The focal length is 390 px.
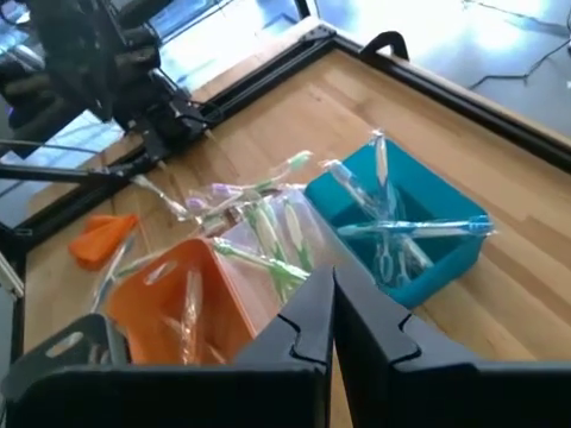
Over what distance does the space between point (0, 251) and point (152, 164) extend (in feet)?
1.003

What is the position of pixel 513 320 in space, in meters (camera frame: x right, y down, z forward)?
(0.215, 0.101, 0.353)

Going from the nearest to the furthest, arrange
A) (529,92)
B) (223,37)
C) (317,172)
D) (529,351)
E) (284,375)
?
1. (284,375)
2. (529,351)
3. (317,172)
4. (529,92)
5. (223,37)

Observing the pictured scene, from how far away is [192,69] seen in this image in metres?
2.935

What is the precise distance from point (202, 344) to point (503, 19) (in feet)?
7.576

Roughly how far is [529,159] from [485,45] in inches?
71.37

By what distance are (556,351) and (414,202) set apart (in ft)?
0.693

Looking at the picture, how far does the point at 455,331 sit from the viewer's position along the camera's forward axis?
368mm

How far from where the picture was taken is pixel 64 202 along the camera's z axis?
76.8cm

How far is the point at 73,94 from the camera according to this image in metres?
0.460

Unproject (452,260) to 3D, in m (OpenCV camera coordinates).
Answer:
(0.159, 0.045, 0.359)

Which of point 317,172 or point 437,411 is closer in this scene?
point 437,411

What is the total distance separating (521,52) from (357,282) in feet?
7.136

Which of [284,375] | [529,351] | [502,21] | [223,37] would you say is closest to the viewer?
[284,375]

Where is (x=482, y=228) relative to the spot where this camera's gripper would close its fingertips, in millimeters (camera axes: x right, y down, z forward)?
(165, -5, 235)

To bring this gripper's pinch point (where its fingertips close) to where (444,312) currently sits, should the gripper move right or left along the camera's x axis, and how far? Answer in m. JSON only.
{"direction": "right", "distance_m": 0.146}

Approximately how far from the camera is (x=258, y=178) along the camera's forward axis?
61.9 cm

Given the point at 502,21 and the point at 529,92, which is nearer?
the point at 529,92

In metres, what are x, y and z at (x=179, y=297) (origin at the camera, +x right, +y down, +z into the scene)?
(-0.137, 0.109, 0.504)

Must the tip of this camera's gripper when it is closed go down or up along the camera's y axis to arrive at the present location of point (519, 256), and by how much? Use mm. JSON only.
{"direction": "down", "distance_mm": 25}

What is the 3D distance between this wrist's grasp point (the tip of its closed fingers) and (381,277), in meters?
0.326

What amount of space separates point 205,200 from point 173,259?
0.542ft

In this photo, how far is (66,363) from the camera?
0.473 metres

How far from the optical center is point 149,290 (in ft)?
1.601

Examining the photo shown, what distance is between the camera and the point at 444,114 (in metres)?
0.553

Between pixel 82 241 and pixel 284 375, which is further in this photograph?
pixel 82 241

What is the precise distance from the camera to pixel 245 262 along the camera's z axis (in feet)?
1.424
